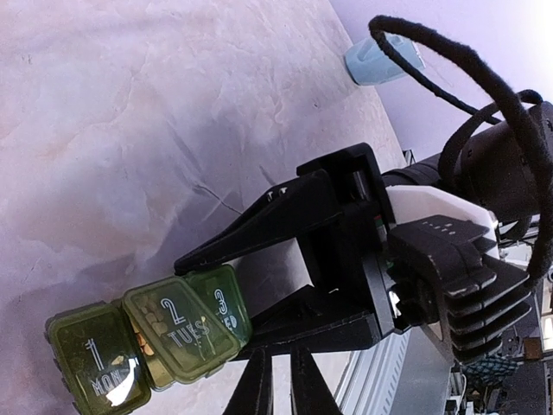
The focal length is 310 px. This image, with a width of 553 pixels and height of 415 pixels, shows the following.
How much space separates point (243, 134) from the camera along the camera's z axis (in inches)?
8.06

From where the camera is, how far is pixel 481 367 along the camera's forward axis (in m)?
2.202

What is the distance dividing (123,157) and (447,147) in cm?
17.0

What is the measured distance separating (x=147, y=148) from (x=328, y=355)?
0.666ft

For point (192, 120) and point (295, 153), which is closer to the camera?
point (192, 120)

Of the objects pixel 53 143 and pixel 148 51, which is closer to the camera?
pixel 53 143

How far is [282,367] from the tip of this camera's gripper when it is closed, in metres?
0.103

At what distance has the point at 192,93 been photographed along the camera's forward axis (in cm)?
17.6

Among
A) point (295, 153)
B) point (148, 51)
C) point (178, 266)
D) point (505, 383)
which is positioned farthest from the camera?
point (505, 383)

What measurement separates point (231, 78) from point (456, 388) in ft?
2.847

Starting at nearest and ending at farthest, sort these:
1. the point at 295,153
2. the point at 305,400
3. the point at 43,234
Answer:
the point at 305,400
the point at 43,234
the point at 295,153

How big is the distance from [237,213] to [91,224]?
9.0 cm

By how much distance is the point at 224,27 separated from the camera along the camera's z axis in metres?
0.215

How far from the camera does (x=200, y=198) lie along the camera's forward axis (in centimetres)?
16.5

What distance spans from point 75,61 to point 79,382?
0.460 ft

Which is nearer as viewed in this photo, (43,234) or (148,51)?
(43,234)

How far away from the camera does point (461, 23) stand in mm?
455

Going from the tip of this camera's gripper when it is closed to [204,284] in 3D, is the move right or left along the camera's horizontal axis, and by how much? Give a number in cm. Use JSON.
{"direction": "left", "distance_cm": 3.2}

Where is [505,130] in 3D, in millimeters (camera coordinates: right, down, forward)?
(121, -41, 127)

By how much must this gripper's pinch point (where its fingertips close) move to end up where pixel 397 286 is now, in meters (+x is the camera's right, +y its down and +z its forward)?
(0.041, -0.023, 0.006)

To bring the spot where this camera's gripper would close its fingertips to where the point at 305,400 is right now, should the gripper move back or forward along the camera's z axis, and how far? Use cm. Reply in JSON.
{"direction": "back", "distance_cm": 3.2}

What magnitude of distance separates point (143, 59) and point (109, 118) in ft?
0.155

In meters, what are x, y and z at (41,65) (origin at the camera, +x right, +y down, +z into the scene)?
(-0.110, -0.066, 0.101)

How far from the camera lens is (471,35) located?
1.508 feet

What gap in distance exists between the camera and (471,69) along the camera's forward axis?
2.46 inches

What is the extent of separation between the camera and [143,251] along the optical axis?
0.131 meters

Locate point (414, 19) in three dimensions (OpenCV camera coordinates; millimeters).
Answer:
(278, -384, 497)
